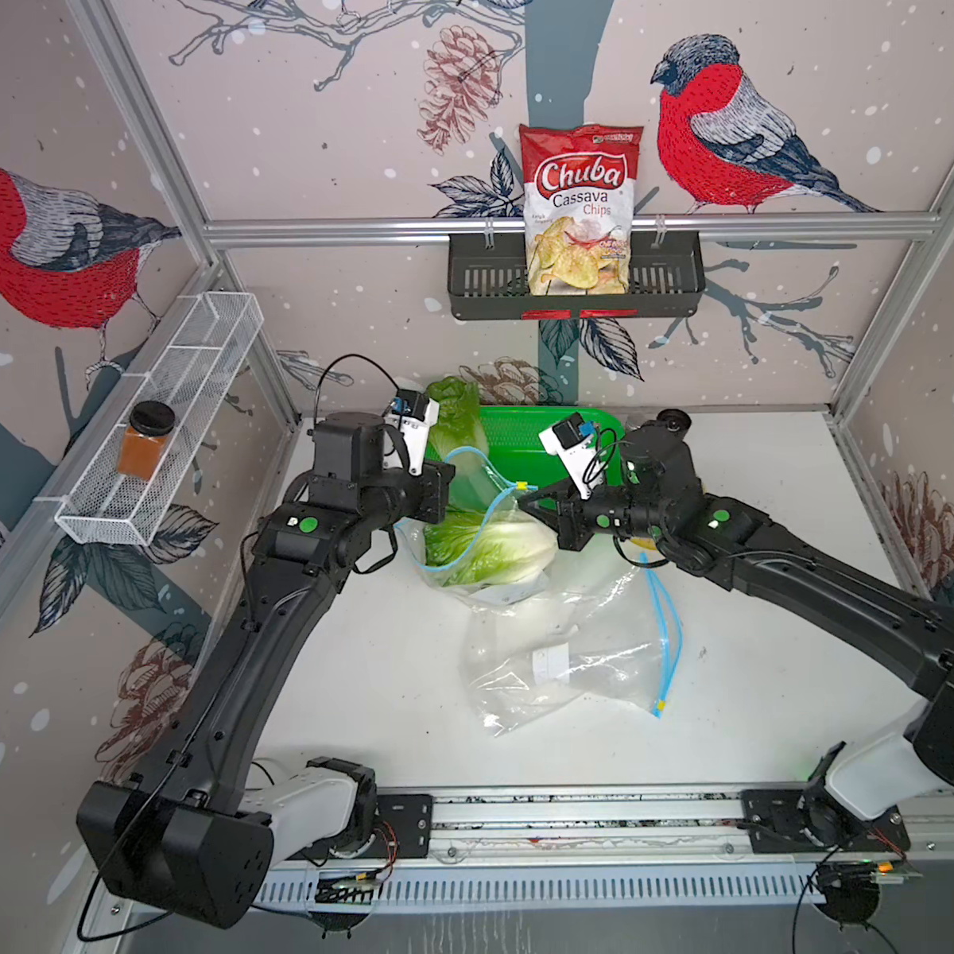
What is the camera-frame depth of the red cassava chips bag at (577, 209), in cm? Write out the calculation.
Opposite edges: (523, 209), (631, 209)
Actual size ~ 16.5 cm
Apparent size = 631 - 523 = 108 px
Focal length ~ 580 px
Distance = focal length * actual size / apparent size = 580 * 16.5 / 108 = 88.6 cm
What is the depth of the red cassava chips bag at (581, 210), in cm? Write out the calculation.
Opposite edges: (581, 125), (581, 296)
Actual size ~ 24.9 cm
Apparent size = 296 - 125 = 171 px
Distance = focal length * actual size / apparent size = 580 * 24.9 / 171 = 84.5 cm
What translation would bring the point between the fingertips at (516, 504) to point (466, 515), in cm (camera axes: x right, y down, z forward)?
-6.8, 1.8, 3.8
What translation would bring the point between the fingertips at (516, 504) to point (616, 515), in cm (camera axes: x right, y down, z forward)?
11.4, 0.5, -8.9
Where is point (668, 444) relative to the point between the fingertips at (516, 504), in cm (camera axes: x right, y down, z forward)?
15.7, -7.1, -14.8
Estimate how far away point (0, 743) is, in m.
0.61
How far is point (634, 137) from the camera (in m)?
0.86
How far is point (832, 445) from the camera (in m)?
1.19
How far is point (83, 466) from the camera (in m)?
0.67
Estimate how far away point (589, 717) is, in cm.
84.2
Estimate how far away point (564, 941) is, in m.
0.68
